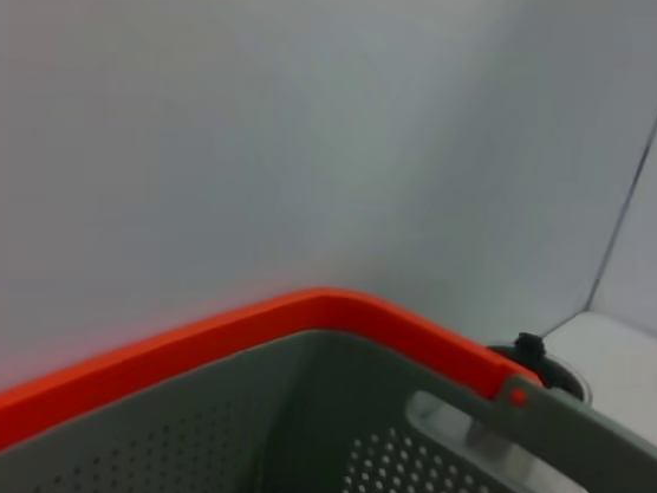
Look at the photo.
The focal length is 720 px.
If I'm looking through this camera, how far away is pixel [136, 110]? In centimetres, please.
Somewhere near 29.4 centimetres.
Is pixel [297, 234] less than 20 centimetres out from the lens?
No.
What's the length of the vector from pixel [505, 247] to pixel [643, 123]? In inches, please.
About 10.1 inches.
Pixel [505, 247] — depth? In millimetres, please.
I'd say 633 millimetres.
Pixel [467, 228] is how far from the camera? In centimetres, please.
I'd say 56.3 centimetres.
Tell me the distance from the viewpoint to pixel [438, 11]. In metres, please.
That's 0.415 metres.
